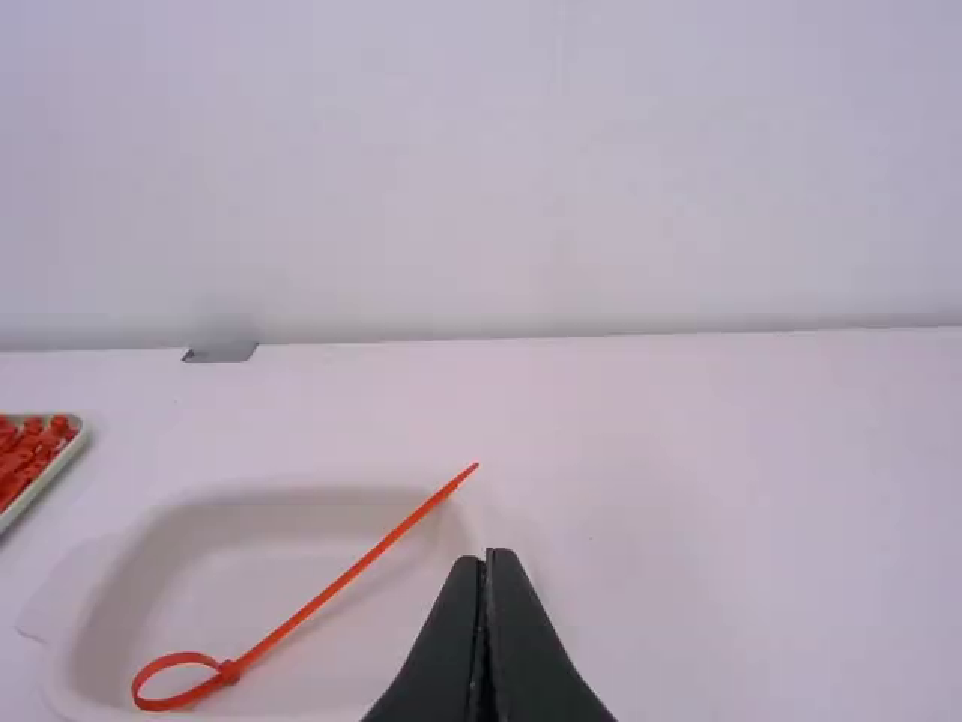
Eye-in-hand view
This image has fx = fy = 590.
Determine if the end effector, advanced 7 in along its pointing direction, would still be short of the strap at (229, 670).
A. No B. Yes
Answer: A.
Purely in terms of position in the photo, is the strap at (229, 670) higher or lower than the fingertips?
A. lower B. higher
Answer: A.
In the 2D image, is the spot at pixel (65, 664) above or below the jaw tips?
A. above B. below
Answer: B.
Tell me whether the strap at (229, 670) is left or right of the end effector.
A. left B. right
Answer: A.
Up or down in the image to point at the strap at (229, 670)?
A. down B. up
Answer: A.
